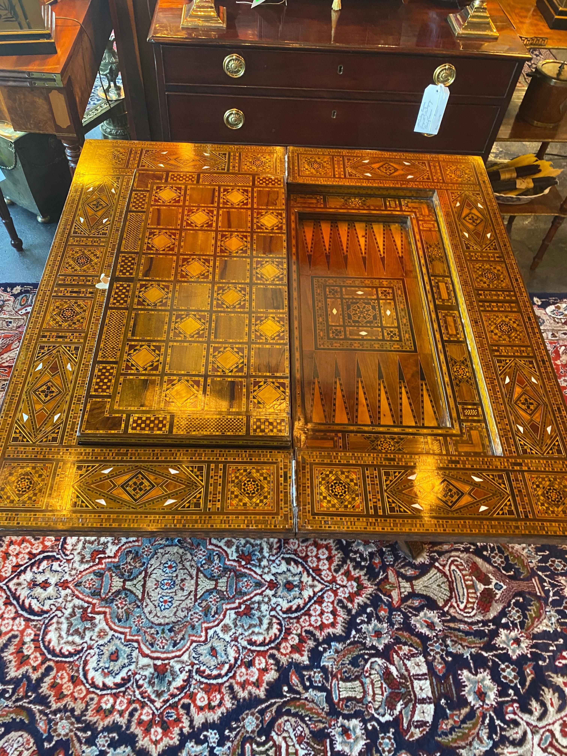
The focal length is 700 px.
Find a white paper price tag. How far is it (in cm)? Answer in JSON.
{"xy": [432, 109], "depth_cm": 156.6}
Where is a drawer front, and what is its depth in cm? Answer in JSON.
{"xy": [334, 69], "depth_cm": 158.4}
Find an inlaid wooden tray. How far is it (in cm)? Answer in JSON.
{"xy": [194, 316], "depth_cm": 120.8}
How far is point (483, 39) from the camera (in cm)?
156.0
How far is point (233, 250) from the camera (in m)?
1.294
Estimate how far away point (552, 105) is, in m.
1.671
